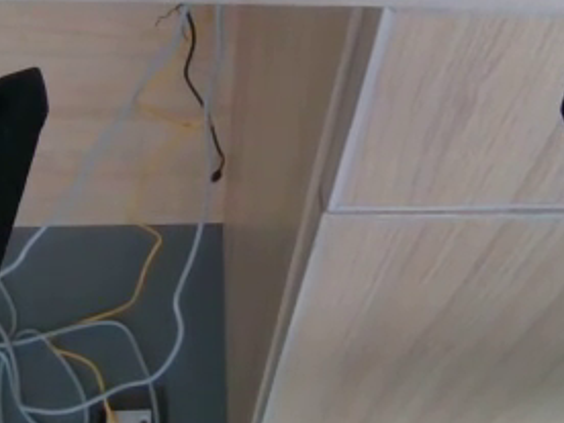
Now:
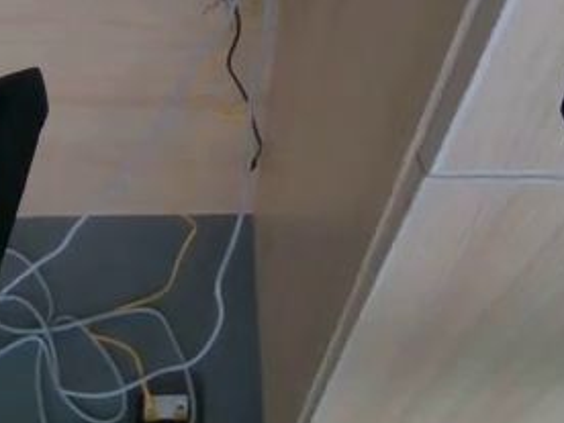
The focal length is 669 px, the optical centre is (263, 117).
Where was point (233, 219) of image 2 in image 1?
[193, 231]
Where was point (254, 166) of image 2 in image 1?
[217, 177]
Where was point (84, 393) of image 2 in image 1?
[45, 409]
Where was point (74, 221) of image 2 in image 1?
[33, 232]
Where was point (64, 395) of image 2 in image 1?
[25, 412]
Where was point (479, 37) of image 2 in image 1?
[359, 71]
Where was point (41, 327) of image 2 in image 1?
[3, 342]
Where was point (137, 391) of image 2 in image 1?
[99, 407]
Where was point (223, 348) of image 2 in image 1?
[188, 361]
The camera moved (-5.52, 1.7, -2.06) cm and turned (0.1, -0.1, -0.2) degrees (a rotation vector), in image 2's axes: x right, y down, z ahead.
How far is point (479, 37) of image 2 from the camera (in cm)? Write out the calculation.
In image 1: (359, 71)
Lens distortion: small
Without the rotation = (359, 71) rotated by (-0.1, 0.1, 0.2) degrees = (360, 72)
Parallax in x = 360 − 479 = -119 px
Pixels from centre = 360 − 263 = 97 px
Depth = (focal length × move right − pixels from centre × move ahead) / parallax = (669 × (-5.52) − 97 × (-2.06)) / (-119) = (-3692.88 − (-199.82)) / (-119) = -3493.06 / (-119) = 29.4 cm
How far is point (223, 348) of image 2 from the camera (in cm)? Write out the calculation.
In image 1: (188, 361)
Lens distortion: small
Without the rotation = (188, 361) rotated by (-0.1, 0.1, 0.2) degrees = (188, 362)
Parallax in x = 188 − 223 = -35 px
Pixels from centre = 188 − 263 = -75 px
Depth = (focal length × move right − pixels from centre × move ahead) / parallax = (669 × (-5.52) − (-75) × (-2.06)) / (-35) = (-3692.88 − 154.5) / (-35) = -3847.38 / (-35) = 109.9 cm
